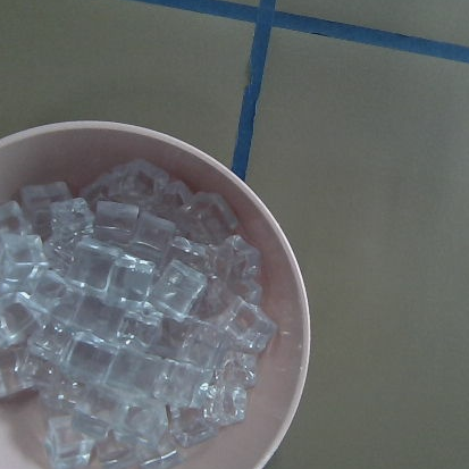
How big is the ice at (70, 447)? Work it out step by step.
True size ≈ 3.0 cm
Endpoints: (63, 416), (75, 468)
Size in pixels = √((75 − 63)² + (468 − 416)²) = 53 px
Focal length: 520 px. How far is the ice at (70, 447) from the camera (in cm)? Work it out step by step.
Depth = focal length × true size / size in pixels = 520 × 3.0 / 53 = 29.4 cm
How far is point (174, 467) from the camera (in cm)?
29.8
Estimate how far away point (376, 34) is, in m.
0.339
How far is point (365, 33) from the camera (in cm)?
33.9
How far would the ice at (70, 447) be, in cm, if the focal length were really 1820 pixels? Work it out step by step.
Depth = focal length × true size / size in pixels = 1820 × 3.0 / 53 = 103.0 cm
